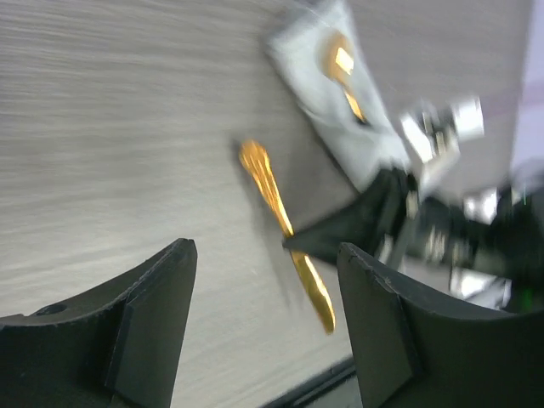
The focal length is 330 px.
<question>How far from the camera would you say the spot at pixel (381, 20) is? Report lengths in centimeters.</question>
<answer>About 39.2 cm from the camera.</answer>
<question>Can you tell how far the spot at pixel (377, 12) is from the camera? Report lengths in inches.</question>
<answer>The depth is 15.2 in.</answer>
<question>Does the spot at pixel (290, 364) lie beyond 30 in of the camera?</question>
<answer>no</answer>
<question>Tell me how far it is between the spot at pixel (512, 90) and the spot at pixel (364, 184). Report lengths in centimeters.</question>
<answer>About 45.0 cm.</answer>
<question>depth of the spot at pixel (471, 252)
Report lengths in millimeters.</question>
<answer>Estimated at 278 mm.</answer>
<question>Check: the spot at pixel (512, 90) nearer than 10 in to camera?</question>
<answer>no</answer>
